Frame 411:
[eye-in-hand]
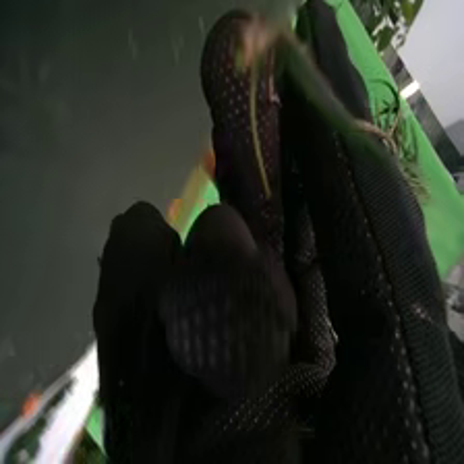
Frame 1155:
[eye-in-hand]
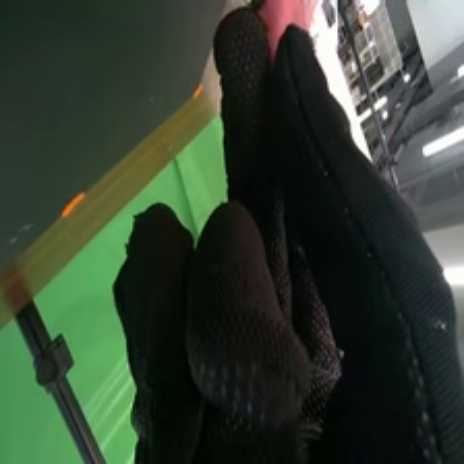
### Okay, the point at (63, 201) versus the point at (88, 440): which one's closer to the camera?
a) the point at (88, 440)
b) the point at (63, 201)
b

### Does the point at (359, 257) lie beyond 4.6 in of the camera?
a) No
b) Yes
a

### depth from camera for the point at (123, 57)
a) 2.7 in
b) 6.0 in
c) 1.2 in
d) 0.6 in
b

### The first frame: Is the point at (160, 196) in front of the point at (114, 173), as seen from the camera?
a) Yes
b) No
b

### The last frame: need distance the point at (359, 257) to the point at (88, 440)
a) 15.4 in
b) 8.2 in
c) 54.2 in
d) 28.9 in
a

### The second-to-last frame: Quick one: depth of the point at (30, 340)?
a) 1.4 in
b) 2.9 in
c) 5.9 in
c

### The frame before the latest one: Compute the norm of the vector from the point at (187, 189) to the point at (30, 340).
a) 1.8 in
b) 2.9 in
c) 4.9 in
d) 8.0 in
d

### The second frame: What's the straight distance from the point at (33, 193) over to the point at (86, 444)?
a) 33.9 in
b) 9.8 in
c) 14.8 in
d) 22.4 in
b

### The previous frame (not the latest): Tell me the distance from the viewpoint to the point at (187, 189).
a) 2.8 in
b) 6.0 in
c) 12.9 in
c

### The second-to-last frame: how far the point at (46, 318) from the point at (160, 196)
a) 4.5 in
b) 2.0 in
a

